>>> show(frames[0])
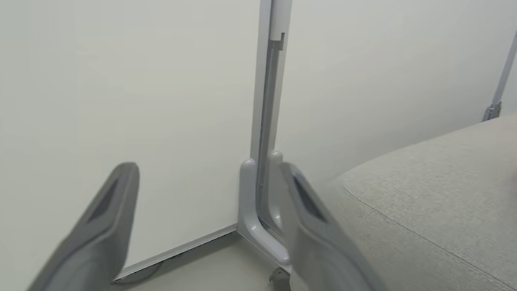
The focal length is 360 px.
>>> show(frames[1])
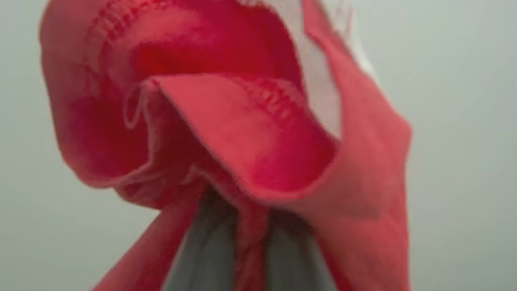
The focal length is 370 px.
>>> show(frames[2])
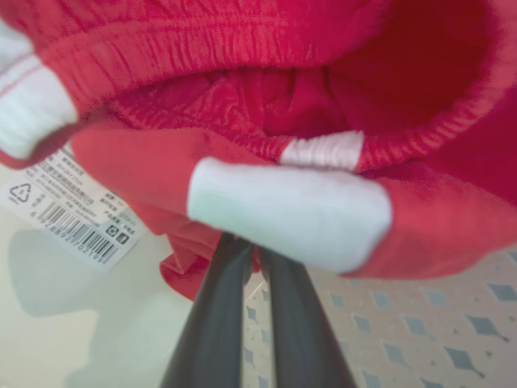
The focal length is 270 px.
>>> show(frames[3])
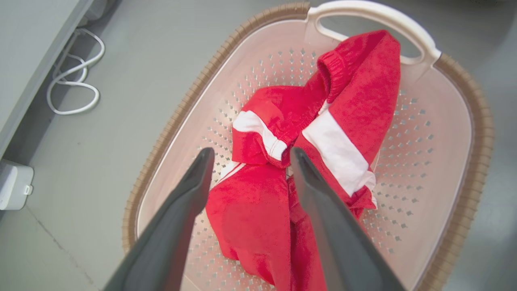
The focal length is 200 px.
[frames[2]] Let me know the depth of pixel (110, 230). 0.143 metres
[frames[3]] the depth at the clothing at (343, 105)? 0.185 metres
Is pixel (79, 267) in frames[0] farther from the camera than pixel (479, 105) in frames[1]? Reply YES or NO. NO
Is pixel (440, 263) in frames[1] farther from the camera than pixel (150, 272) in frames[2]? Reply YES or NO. YES
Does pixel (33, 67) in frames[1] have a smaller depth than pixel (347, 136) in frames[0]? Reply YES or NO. YES
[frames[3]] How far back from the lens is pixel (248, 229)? 0.218 metres
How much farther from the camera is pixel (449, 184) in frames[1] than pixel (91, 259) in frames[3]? 0.425 metres
